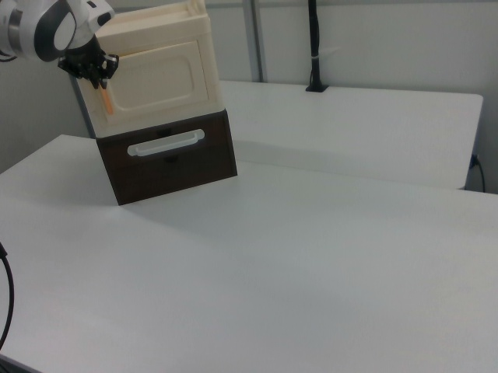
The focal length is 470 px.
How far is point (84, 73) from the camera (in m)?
1.048
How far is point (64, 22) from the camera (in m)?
0.809
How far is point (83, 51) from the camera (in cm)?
95.6
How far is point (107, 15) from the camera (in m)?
0.943
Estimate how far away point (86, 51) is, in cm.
96.0
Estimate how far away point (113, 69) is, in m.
1.043
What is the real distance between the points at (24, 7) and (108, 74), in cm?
28.9
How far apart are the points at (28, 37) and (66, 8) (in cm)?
8.6
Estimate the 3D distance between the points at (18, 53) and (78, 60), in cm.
17.3
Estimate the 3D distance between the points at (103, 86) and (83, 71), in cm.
7.3
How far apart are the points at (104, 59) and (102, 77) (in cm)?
6.3
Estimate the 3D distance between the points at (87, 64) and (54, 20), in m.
0.237
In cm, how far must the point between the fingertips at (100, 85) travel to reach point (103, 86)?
1.9
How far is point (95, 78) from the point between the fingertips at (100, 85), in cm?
2.5
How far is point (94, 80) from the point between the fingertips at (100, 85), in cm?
2.8
